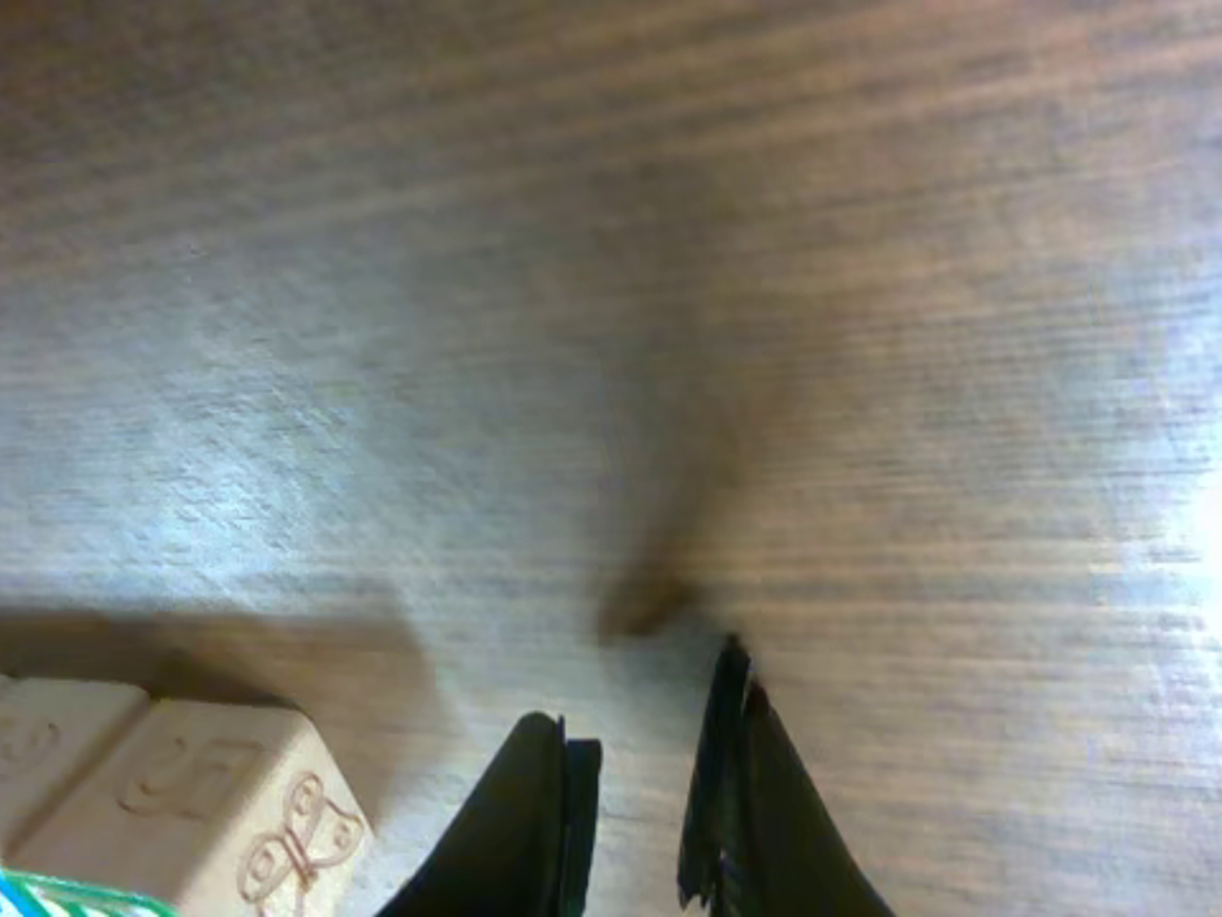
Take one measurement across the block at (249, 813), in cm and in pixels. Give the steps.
Actual span ≈ 4.2 cm
Edges: (67, 798), (364, 823)
Span in pixels = √((364 - 67)² + (823 - 798)²) = 298 px
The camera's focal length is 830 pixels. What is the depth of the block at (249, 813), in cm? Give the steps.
Distance = focal length × actual span / span in pixels = 830 × 4.2 / 298 = 11.7 cm
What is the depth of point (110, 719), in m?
0.127
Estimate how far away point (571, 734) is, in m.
0.109
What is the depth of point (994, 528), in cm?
7.6
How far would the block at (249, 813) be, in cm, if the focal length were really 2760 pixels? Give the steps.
Distance = focal length × actual span / span in pixels = 2760 × 4.2 / 298 = 38.9 cm
